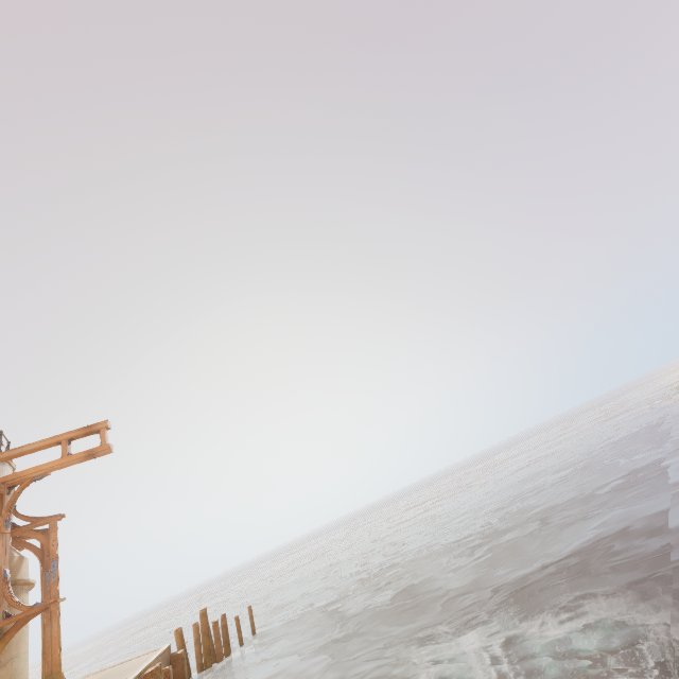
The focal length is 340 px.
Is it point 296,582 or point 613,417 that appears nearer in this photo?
point 296,582

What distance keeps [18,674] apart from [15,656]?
45cm

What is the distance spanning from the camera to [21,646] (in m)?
8.99

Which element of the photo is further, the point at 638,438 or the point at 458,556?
the point at 638,438

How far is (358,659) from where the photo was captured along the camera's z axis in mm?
10422

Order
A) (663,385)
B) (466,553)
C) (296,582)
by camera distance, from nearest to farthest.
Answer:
(466,553)
(296,582)
(663,385)

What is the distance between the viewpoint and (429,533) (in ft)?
87.9

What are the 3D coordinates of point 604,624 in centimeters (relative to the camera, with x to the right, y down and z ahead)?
(524, 564, 672)

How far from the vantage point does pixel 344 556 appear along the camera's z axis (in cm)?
3722

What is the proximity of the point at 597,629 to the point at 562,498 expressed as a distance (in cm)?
1386

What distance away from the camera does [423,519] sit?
36969 mm

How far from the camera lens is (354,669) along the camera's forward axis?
32.3ft

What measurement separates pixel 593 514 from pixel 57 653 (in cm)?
1855

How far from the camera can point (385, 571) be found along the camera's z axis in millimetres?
20609

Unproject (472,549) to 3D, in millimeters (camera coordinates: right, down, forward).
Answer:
(6502, 10232, 16578)

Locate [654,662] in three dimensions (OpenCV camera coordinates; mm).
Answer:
(4712, 4840, 5086)

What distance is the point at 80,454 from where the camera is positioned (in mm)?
9930

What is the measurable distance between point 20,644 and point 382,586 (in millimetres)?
14452

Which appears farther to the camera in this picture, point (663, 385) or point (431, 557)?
point (663, 385)

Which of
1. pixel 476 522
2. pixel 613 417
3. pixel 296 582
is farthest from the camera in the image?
pixel 613 417

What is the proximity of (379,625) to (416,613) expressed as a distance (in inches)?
62.7

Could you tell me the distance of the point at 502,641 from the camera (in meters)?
7.85

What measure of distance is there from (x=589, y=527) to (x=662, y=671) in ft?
29.3
